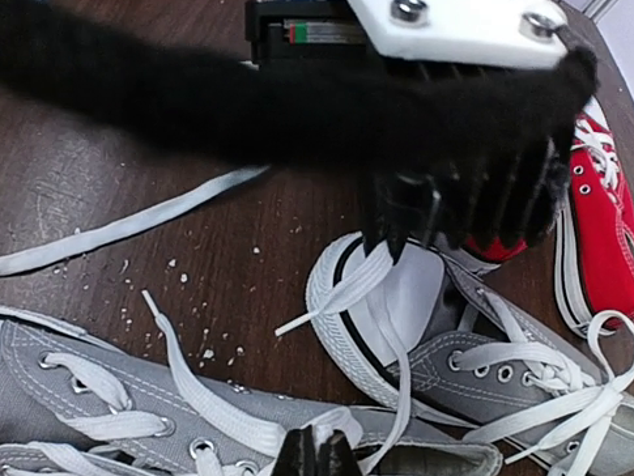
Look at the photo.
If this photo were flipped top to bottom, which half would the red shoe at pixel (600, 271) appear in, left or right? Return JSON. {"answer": "right"}
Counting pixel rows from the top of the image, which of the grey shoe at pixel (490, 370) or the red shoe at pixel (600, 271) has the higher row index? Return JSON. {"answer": "the grey shoe"}
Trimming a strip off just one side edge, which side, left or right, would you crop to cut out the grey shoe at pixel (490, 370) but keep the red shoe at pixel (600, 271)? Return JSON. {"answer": "left"}
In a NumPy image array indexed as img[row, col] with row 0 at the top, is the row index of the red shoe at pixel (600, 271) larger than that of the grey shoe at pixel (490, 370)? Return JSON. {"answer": "no"}
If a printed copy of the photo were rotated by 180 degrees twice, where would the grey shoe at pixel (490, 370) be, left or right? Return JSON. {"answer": "right"}
